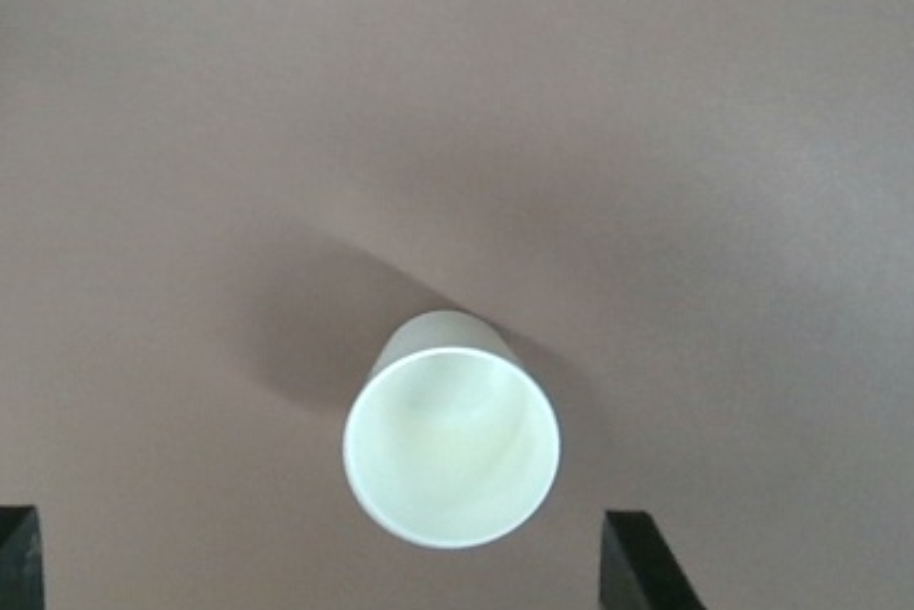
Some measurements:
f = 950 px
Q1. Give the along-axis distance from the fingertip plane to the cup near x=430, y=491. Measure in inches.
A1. About 7.5 inches

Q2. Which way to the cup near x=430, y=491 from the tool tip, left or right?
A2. Right

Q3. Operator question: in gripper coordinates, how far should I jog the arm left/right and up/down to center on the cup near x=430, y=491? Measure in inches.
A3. Right by 1.1 inches, then down by 2.5 inches

